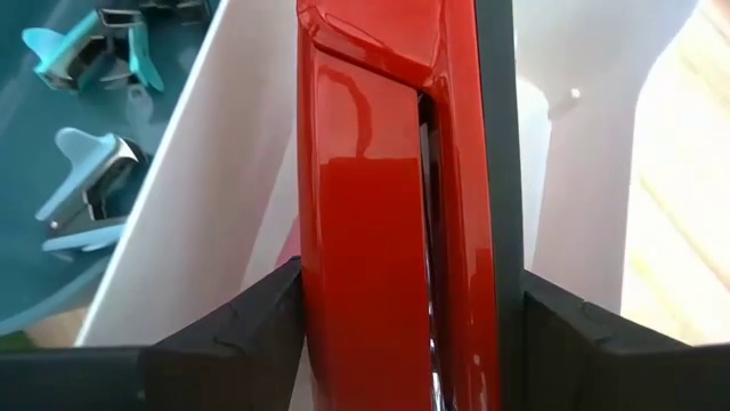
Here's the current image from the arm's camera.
distance between point (339, 161) and point (79, 40) (centimetres): 16.9
farther target (point (711, 120), point (456, 161)): point (711, 120)
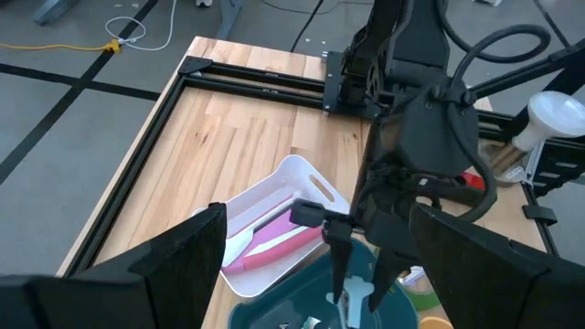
distance between point (366, 30) and point (186, 18) (centimetres): 225.6
farther target (point (86, 82), point (137, 249)): point (86, 82)
